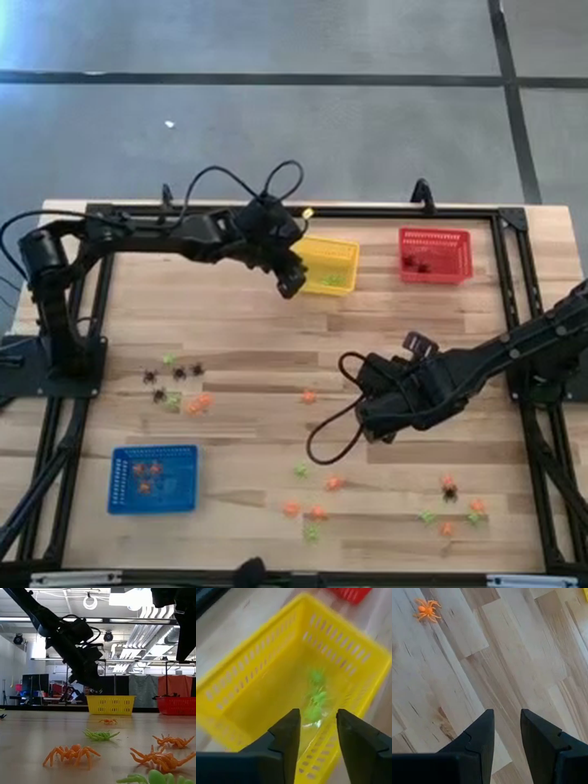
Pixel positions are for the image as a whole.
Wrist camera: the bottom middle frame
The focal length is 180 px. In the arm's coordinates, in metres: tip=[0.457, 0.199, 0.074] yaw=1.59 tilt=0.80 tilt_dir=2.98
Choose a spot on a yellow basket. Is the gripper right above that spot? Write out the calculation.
Yellow basket: pixel (265, 669)
Going straight down, the gripper lands at: (300, 737)
Error right in the image: about -0.042 m
Error up in the image: about 0.069 m
Image right, in the arm's axes = (cos(yaw), sin(yaw)) = (cos(1.59), sin(1.59)) = (-0.019, 1.000)
Image up, in the arm's axes = (-sin(yaw), cos(yaw)) = (-1.000, -0.019)
Move = error right * image right + error up * image up = -0.042 * (-0.019, 1.000) + 0.069 * (-1.000, -0.019) = (-0.068, -0.043) m
New position = tip + move = (0.457, 0.199) + (-0.068, -0.043) = (0.389, 0.156) m
Length of the move = sqrt((-0.068)^2 + (-0.043)^2) = 0.080 m
Lined up (within 0.02 m)? 0.080 >= 0.02, so no
